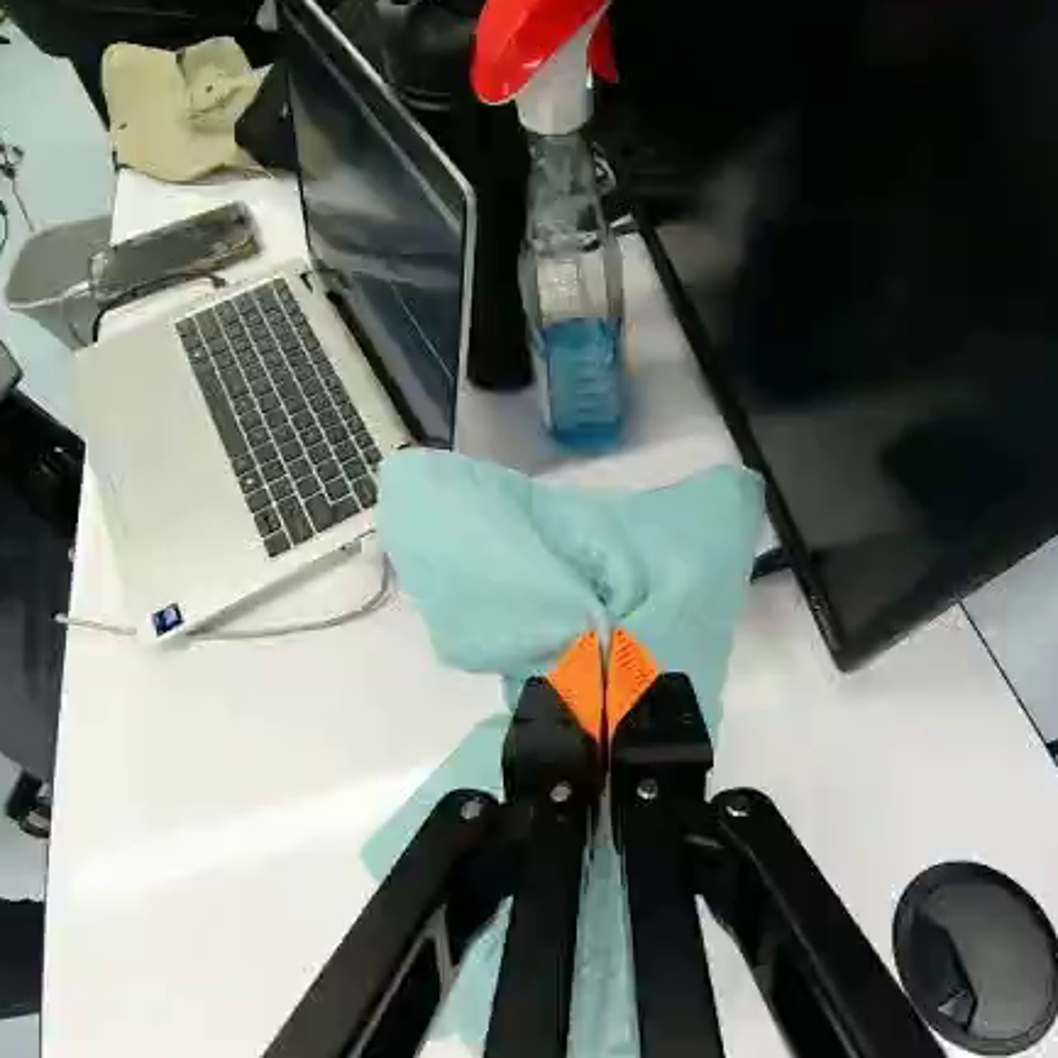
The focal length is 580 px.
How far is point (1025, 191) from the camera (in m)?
0.149
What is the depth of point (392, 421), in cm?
46.5
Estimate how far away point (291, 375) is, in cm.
48.8
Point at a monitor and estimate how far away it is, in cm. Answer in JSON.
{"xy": [998, 213], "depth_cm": 15.9}
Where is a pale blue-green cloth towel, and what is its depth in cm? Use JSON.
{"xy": [616, 550], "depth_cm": 20.2}
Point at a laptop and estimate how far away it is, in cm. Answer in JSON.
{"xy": [243, 416], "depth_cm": 47.0}
